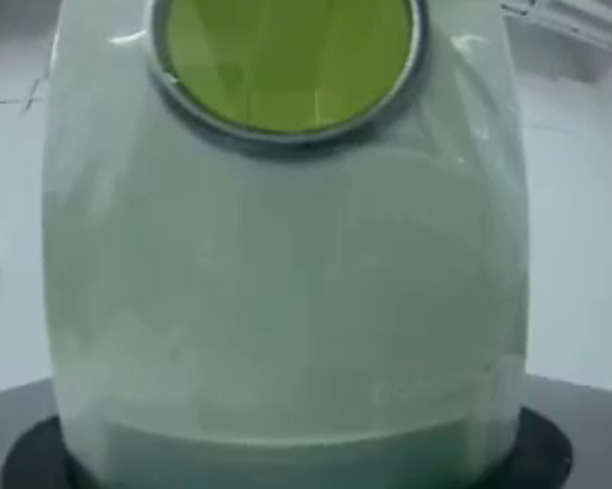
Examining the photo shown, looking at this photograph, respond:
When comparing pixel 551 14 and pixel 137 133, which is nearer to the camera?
pixel 137 133

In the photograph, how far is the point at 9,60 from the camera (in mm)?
1416

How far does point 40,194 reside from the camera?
4.313ft

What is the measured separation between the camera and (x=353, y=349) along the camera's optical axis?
0.066 meters

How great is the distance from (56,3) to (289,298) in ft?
9.066

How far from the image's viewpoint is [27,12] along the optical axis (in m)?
1.494

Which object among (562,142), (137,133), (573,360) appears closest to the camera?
(137,133)

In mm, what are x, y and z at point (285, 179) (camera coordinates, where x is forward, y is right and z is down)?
(62, -4, -12)

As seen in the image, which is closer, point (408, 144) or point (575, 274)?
point (408, 144)

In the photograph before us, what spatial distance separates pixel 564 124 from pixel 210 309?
8.588 ft

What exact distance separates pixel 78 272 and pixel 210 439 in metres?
0.045

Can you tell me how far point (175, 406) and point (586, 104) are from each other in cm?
300.6

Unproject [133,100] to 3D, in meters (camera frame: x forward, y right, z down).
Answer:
(0.059, -0.036, -0.029)

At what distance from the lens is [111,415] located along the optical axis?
0.065 metres

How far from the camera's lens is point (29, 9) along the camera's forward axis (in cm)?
150.0

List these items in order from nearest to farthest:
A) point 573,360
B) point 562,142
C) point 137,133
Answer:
1. point 137,133
2. point 573,360
3. point 562,142

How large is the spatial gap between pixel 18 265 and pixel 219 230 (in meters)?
1.762

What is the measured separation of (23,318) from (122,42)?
171.7cm

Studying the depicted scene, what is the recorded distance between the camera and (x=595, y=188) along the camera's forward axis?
1754 mm

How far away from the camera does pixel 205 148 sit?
60 millimetres

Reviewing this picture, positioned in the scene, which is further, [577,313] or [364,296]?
[577,313]

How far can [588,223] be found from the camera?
1.684 metres

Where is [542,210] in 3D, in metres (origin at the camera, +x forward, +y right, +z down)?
(1.647, 1.325, -0.151)
